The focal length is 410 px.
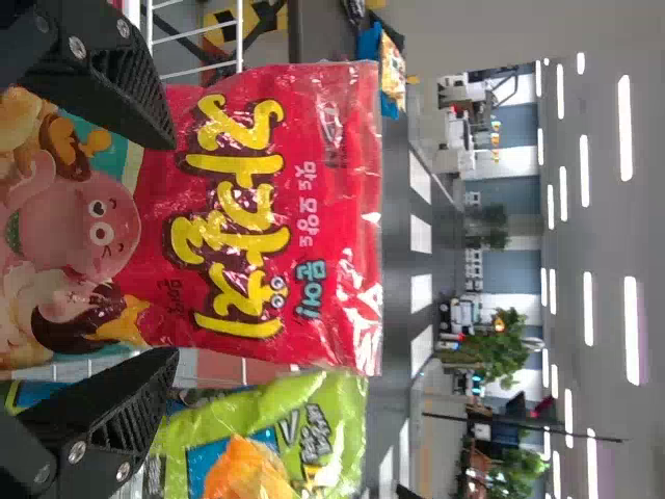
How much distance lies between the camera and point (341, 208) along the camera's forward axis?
207 mm

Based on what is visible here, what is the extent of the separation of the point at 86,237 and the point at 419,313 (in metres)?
6.41

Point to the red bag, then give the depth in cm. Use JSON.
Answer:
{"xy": [261, 208], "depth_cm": 19.6}

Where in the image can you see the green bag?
[313,438]

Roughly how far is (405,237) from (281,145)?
18.183ft

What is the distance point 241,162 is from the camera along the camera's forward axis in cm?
19.6

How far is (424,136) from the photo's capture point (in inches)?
235.23

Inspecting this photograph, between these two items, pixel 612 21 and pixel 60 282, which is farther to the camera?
pixel 612 21

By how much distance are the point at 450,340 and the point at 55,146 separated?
8354 mm

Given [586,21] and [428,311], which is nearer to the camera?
[586,21]

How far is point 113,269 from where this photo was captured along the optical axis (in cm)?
18.9

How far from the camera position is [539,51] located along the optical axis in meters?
1.89

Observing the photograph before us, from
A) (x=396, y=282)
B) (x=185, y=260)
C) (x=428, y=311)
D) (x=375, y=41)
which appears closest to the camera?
(x=185, y=260)

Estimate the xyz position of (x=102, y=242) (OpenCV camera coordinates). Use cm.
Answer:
(-10.9, -0.2, 18.8)

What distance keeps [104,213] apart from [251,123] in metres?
0.08

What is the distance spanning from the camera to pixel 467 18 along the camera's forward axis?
165.6cm

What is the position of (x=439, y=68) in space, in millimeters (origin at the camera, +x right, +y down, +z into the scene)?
(517, -912, 2070)

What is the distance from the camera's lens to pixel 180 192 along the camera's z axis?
192 millimetres

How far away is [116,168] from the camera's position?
0.635 feet
